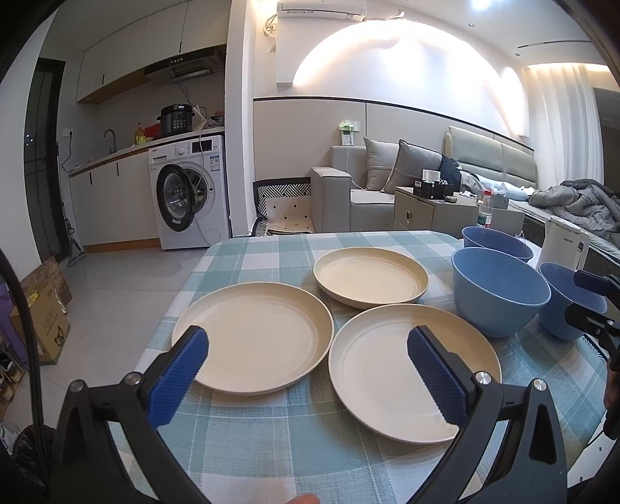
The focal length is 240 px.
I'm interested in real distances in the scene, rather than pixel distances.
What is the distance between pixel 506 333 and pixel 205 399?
1.185 ft

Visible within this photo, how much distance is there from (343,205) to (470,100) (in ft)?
7.607

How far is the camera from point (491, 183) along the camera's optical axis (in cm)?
167.2

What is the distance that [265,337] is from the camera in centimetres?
28.5

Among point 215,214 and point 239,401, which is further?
point 215,214

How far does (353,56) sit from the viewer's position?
1.667 meters

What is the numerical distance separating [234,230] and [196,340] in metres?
1.736

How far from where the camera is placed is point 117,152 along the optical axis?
1377mm

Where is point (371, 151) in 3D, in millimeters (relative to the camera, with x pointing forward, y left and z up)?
(1797, -523, 882)

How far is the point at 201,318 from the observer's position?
29.7 centimetres

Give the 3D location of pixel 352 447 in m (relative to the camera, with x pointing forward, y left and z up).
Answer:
(0.152, -0.037, -0.162)

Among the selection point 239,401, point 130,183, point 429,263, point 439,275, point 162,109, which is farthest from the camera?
point 130,183

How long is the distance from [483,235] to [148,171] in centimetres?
208.8

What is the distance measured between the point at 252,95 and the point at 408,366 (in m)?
2.245

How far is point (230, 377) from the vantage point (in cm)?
22.3

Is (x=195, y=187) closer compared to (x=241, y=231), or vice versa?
(x=195, y=187)

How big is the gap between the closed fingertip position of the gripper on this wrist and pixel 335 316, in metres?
0.203

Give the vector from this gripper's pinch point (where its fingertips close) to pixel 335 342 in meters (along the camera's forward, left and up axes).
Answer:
(0.112, -0.029, -0.057)

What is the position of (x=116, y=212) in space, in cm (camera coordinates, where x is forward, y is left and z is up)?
(160.6, 172.9, 40.6)

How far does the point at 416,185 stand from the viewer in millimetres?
996

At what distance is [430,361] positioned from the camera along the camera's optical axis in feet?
0.275

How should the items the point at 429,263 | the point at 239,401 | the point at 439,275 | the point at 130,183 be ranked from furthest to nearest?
the point at 130,183 → the point at 429,263 → the point at 439,275 → the point at 239,401

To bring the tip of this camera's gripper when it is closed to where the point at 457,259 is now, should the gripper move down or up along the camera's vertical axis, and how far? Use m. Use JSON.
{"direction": "up", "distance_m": 0.031}

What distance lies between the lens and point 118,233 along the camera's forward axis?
1.693 metres

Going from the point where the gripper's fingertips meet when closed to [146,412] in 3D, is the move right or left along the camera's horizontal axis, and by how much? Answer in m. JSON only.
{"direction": "left", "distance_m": 0.051}

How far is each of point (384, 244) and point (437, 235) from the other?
8.27 inches
